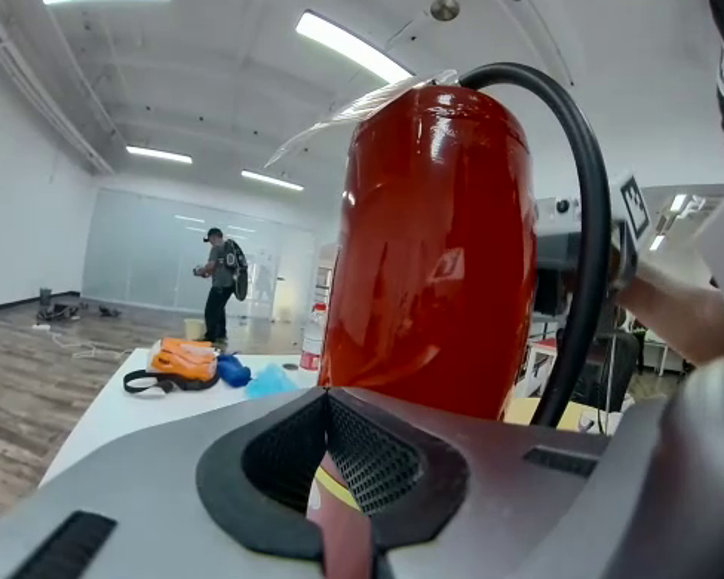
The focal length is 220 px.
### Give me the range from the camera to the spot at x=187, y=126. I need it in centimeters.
271.1

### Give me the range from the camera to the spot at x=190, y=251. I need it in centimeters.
369.9

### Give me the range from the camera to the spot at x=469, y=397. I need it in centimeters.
11.8

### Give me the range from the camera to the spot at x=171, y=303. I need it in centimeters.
350.6

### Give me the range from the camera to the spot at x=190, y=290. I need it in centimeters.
374.6

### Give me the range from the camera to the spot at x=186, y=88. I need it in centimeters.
195.5

